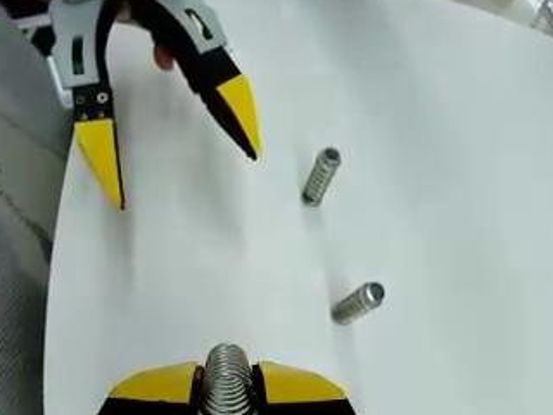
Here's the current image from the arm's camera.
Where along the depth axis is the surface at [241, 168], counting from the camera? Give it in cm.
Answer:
Looks like 29.0 cm.
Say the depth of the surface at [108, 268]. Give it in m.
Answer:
About 0.231 m.
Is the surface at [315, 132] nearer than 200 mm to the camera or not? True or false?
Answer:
False
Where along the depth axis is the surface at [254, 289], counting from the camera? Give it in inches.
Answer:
I'd say 9.6 in.
